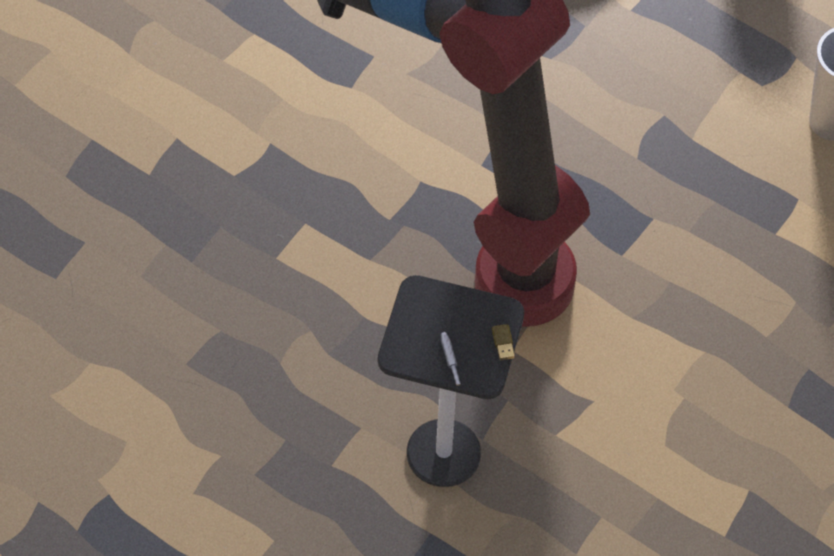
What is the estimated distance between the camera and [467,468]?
223.1 centimetres

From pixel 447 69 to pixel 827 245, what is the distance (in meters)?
0.414

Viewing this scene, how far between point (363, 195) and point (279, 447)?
28.2 centimetres

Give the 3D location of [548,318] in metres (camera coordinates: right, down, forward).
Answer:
(0.123, 0.038, 2.309)

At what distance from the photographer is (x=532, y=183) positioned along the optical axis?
216.1 centimetres

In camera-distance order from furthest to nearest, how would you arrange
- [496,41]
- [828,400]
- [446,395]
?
[828,400], [446,395], [496,41]

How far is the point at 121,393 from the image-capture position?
7.453ft

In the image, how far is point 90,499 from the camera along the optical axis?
2216 mm

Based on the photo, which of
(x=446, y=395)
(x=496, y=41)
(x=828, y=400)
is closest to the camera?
(x=496, y=41)

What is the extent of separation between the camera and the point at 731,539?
7.247 ft

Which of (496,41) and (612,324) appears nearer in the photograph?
(496,41)

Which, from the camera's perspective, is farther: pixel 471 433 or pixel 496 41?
pixel 471 433

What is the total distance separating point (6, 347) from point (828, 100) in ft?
2.663

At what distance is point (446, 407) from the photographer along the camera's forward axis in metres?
2.153

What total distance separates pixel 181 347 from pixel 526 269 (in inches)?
13.10

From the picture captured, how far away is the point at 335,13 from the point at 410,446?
1.303 ft

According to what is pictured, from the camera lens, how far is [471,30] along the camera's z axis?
1957 mm

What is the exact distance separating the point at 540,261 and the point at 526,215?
0.048m

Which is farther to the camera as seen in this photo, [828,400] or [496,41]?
[828,400]

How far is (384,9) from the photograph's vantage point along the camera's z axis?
207.4 cm

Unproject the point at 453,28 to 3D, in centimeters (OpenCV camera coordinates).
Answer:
(2.9, -19.9, 197.5)

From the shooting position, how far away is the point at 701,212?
238.5cm

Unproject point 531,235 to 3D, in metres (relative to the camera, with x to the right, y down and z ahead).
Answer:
(0.101, -0.037, 2.195)
